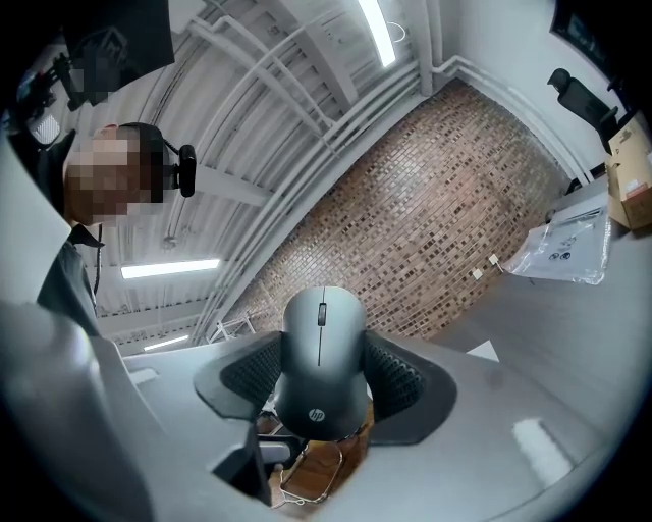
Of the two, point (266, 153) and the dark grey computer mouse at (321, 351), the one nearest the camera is the dark grey computer mouse at (321, 351).
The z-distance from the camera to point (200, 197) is 1.52 m.
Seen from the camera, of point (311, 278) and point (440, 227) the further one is point (311, 278).
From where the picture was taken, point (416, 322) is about 1.57 m away.
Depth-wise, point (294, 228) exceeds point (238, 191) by 0.71 m.
